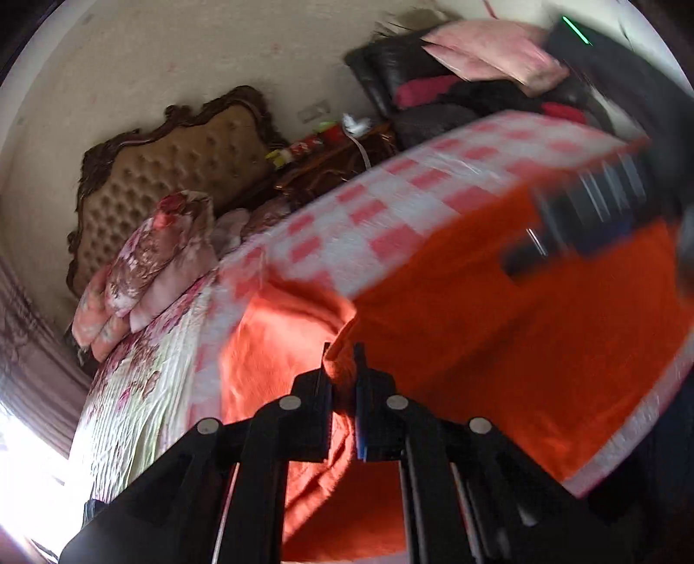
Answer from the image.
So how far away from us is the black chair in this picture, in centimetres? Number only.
94.4

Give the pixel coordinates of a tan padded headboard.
(182, 174)

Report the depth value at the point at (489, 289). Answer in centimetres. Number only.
21.3

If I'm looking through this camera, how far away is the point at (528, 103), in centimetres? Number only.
56.1

